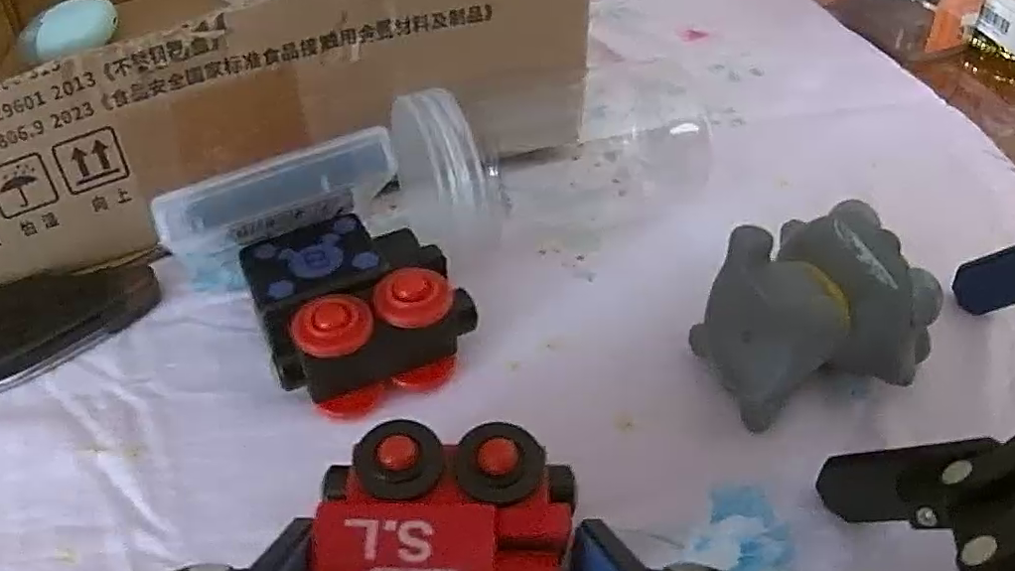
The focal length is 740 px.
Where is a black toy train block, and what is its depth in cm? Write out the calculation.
Position in the image: (362, 315)
Opposite edges: (268, 343), (447, 279)
Span in pixels = sqrt((447 - 268)**2 + (343 - 279)**2) = 190 px
True span ~ 4.8 cm
Depth = focal length * true span / span in pixels = 740 * 4.8 / 190 = 18.7 cm
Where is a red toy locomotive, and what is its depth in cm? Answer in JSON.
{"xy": [437, 568], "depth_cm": 13.1}
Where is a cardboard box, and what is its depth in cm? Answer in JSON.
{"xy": [218, 91], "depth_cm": 19.6}
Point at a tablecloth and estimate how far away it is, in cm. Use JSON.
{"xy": [655, 22], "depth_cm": 34.1}
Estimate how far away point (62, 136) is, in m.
0.187
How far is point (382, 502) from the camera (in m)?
0.138
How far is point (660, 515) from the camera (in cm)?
16.9
